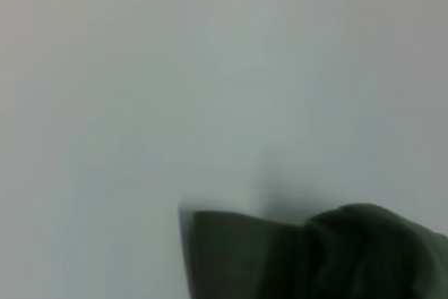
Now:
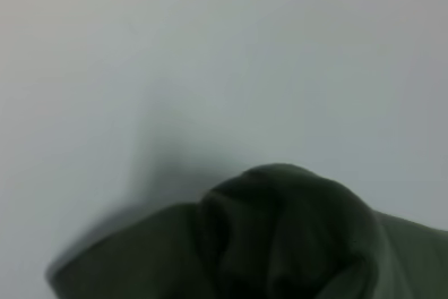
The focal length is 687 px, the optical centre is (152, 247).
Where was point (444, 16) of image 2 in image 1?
out of view
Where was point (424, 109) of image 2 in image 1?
out of view
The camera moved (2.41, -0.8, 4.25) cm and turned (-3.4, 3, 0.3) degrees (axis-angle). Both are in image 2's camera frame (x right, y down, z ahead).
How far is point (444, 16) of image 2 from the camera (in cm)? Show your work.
Same point in image 1: out of view, so can't triangulate
Estimated depth ≈ 37.1 cm
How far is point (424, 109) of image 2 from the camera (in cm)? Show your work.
Same point in image 1: out of view, so can't triangulate
Estimated depth ≈ 33.9 cm
